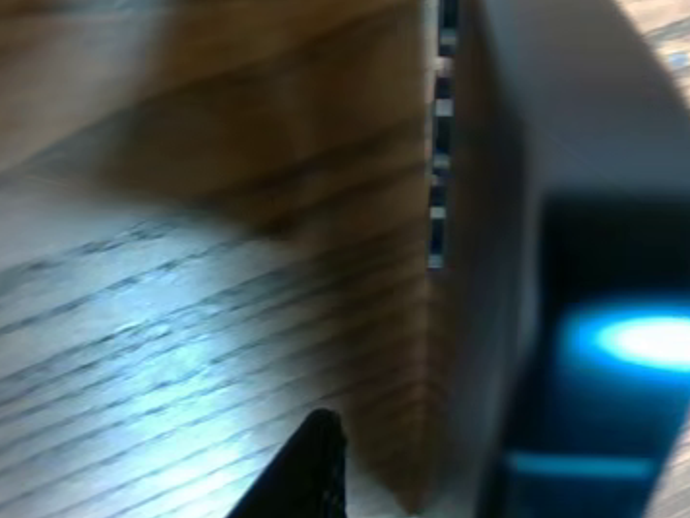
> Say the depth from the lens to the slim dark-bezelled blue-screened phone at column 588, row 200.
About 4 cm.
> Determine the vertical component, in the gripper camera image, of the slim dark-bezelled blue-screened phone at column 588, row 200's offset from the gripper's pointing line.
Up: 6 cm.
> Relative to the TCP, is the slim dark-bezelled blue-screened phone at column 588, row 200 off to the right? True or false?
True.
